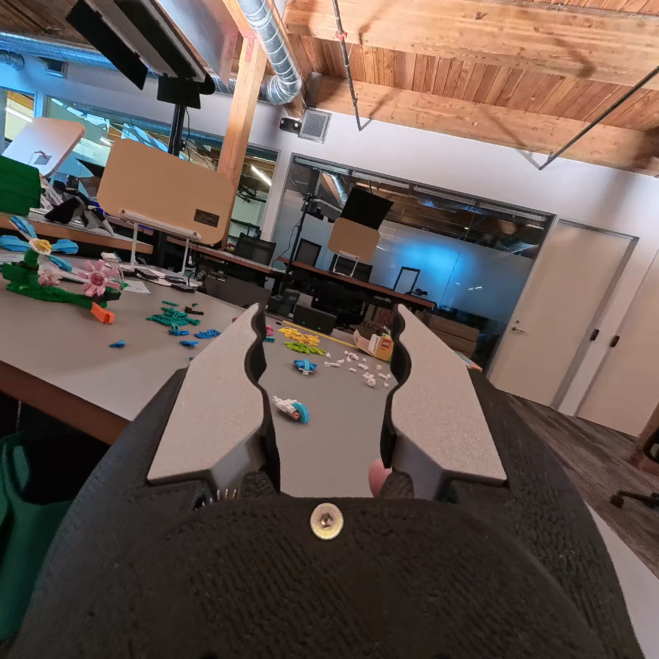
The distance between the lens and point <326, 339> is 76 cm.
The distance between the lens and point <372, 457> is 29 cm.
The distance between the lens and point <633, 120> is 306 cm.
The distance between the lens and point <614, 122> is 317 cm.
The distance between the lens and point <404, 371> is 10 cm.
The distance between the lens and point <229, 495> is 7 cm.
